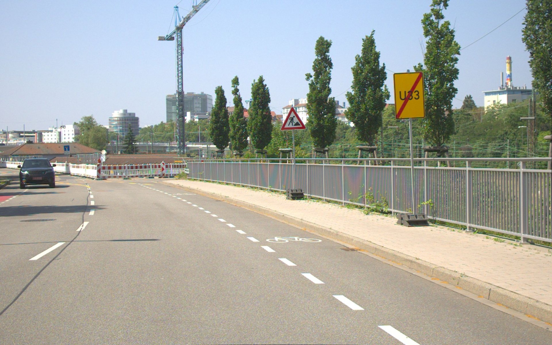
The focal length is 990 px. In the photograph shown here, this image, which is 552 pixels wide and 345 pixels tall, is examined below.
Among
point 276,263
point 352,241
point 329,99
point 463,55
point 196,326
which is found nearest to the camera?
point 196,326

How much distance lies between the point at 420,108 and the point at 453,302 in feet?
29.9

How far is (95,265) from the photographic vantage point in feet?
44.8

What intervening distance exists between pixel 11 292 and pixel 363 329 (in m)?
4.40

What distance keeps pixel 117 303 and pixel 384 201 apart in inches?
563

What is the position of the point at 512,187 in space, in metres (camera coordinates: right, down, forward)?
(3.84, 0.29, 15.89)

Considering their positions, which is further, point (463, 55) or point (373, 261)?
point (463, 55)

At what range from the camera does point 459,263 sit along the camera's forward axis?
1300 centimetres

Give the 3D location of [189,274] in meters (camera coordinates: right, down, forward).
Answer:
(-1.09, 1.36, 12.73)

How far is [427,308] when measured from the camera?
994 cm

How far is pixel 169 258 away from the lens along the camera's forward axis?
586 inches

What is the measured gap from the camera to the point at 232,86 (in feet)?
216

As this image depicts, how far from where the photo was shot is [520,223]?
15.6m

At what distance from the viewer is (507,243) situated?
606 inches

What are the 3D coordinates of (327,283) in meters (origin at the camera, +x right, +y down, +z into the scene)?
(0.64, 1.36, 11.87)

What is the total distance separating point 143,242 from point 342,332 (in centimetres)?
942

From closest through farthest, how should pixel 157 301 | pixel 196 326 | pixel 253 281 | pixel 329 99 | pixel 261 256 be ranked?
pixel 196 326
pixel 157 301
pixel 253 281
pixel 261 256
pixel 329 99

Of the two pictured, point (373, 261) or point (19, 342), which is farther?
point (373, 261)

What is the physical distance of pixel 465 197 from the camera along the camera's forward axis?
60.1ft

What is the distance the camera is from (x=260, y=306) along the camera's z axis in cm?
1006

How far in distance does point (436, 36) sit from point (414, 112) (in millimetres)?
5402

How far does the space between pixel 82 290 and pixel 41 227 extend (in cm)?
1049
